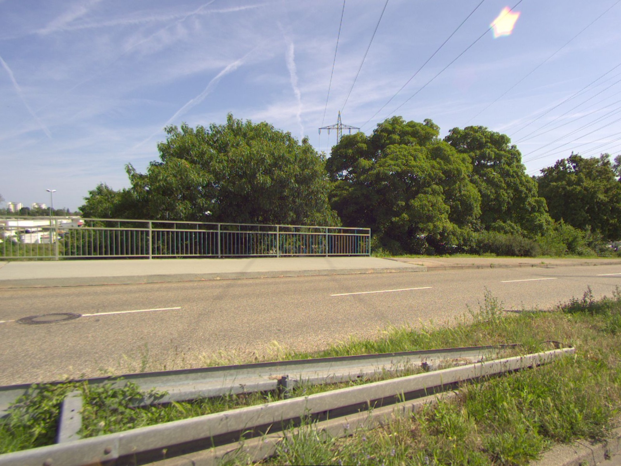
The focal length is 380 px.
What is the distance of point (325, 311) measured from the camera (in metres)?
6.96

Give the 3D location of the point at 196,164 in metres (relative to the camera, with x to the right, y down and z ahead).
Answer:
(-4.33, -2.50, 14.61)

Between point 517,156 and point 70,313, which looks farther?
point 517,156

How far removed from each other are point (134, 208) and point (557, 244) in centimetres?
3257

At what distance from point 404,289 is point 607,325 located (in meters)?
4.63

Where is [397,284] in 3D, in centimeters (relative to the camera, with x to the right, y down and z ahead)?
(247, 139, 1073)

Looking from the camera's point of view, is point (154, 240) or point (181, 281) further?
point (154, 240)

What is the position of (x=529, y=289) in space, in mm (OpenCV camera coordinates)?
(5789, 1435, 9939)

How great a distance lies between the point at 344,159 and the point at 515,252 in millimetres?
12884

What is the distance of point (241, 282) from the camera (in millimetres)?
10787

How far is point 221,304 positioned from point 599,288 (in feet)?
33.3

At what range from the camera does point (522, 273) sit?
15.2 m

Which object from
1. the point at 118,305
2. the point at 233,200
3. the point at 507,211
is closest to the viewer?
the point at 118,305

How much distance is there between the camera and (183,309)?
6972mm

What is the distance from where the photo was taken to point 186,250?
16.0m

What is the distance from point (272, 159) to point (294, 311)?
26.9 feet

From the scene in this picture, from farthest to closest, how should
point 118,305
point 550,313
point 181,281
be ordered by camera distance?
point 181,281
point 118,305
point 550,313

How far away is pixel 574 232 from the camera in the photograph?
34.3 meters

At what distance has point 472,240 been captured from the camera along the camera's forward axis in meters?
27.2

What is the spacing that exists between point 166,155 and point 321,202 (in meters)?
6.25

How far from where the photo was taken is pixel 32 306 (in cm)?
714

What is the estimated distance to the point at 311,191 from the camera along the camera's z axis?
15.4 meters

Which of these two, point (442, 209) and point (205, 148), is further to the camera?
point (442, 209)
